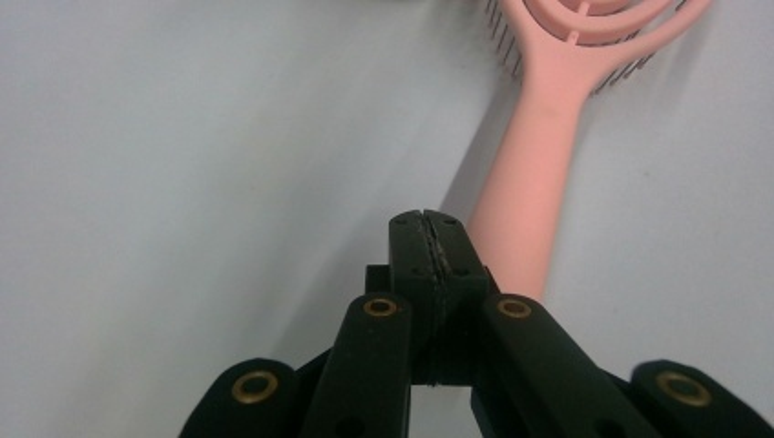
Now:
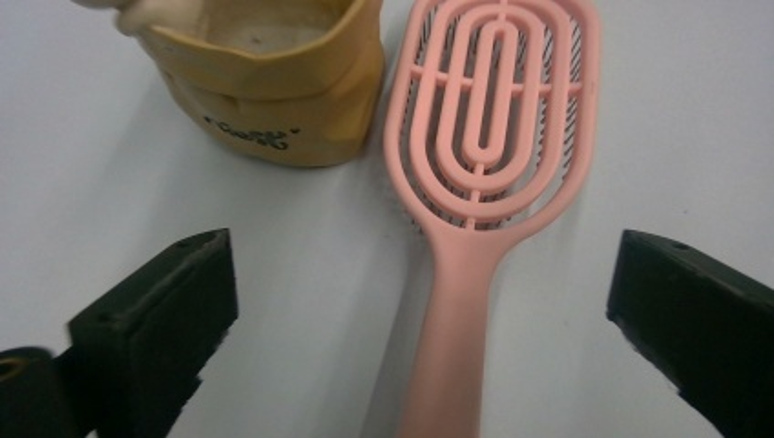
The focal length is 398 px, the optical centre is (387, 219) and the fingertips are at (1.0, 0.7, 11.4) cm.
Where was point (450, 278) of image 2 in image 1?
[541, 88]
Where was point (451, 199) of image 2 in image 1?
[557, 8]
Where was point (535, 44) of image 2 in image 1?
out of view
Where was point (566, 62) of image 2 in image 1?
out of view
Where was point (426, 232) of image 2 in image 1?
[522, 42]
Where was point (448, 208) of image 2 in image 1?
[551, 17]
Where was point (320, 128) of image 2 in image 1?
out of view
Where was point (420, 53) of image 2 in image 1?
out of view
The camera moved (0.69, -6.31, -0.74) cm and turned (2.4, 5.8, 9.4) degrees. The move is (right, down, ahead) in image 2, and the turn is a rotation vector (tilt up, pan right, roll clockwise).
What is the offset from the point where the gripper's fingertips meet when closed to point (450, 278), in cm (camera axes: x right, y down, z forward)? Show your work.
Same point in image 1: (541, 88)
Lens distortion: small
Corrected for the turn = (541, 88) rotated by (-2.4, -5.8, -9.4) degrees = (474, 91)
Disparity in y = 91 − 278 = -187 px
Pixels from centre = 91 − 219 = -128 px
Depth = (focal length × move down − pixels from centre × move ahead) / disparity = (398 × (-6.31) − (-128) × (-0.74)) / (-187) = (-2511.38 − 94.72) / (-187) = -2606.1 / (-187) = 13.9 cm
Right of the camera = (x − centre x) × depth / focal length = (450 − 387) × 13.9 / 398 = 2.2 cm
Down from the camera = (y − centre y) × depth / focal length = (278 − 219) × 13.9 / 398 = 2.1 cm
Offset = (right, down, depth) − fingertips = (2.2, 2.1, 13.9) − (1.0, 0.7, 11.4) = (1.2, 1.4, 2.5) cm
Would closing now pinch that exact spot? no
